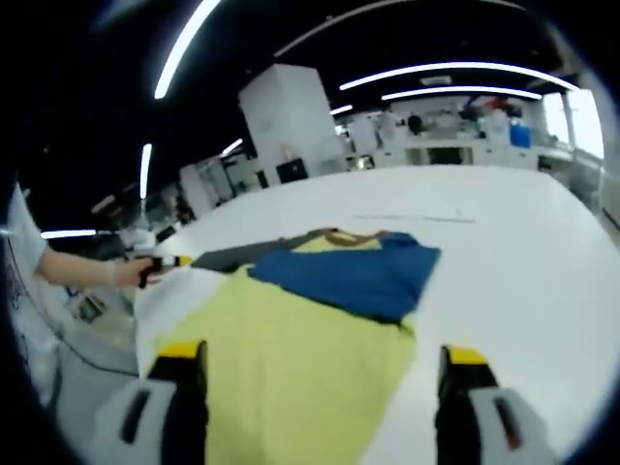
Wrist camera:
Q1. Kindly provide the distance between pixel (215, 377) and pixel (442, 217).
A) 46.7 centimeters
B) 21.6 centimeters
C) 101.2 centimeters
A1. A) 46.7 centimeters

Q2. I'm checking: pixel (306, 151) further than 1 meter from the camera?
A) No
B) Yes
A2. B) Yes

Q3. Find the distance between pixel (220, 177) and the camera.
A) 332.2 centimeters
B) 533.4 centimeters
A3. B) 533.4 centimeters

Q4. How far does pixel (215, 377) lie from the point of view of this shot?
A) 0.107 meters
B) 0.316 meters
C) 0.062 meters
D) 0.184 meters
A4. D) 0.184 meters

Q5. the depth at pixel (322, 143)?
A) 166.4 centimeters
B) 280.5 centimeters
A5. B) 280.5 centimeters

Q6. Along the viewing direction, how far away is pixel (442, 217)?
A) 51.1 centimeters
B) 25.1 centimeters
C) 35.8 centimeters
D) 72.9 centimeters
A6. C) 35.8 centimeters

